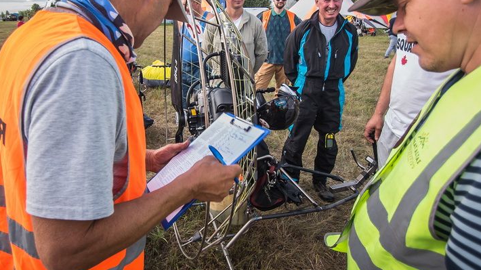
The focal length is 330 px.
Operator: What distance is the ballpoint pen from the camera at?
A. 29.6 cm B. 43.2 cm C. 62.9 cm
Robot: C. 62.9 cm
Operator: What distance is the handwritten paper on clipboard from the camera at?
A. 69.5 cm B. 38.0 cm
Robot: A. 69.5 cm
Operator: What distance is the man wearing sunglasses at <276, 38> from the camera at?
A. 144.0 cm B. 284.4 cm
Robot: B. 284.4 cm
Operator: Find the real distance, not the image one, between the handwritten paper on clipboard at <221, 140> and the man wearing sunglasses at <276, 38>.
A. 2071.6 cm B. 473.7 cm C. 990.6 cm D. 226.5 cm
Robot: D. 226.5 cm
